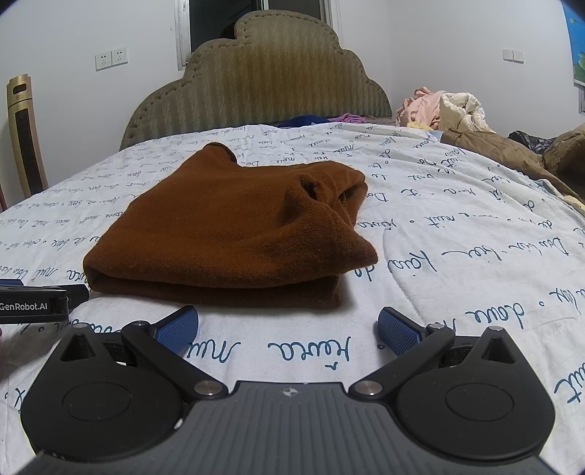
the folded brown sweater at (227, 227) camera depth	7.3 inches.
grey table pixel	Not in view.
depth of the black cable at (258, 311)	Black cable not found.
